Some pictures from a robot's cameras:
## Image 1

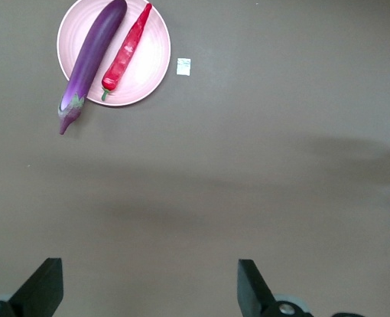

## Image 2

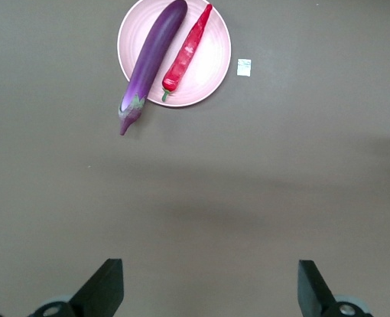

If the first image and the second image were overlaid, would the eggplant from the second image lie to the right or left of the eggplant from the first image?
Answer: Right
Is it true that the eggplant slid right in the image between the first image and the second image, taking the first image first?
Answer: Yes
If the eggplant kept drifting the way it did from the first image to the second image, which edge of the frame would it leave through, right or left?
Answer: Right
